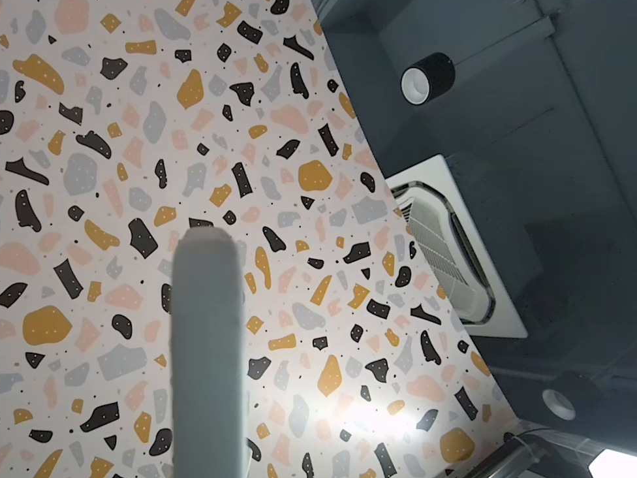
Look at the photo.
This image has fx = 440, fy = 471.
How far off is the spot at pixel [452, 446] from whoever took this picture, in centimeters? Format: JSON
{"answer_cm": 84.1}

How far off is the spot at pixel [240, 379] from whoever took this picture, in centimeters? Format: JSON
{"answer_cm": 6.3}

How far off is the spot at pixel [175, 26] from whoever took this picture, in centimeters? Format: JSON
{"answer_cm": 69.5}

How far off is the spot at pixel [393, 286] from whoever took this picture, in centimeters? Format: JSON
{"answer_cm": 85.4}

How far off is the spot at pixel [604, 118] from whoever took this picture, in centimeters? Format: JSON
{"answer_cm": 265.8}

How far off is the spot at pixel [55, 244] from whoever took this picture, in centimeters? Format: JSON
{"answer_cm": 57.1}

